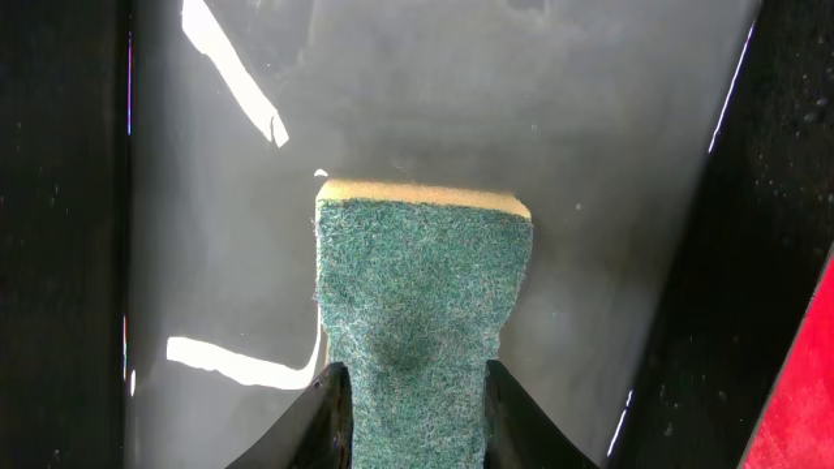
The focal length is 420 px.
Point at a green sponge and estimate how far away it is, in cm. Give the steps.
Location: (424, 246)
Endpoints: (323, 324), (502, 324)
Apparent span = 502 - 323 = 179 px
Real span ≈ 4.6 cm
Distance from the camera = focal length · real span / apparent span = 420 · 4.6 / 179 = 10.8 cm
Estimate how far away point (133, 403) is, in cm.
14.3
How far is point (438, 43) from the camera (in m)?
0.12
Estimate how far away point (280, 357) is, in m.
0.14
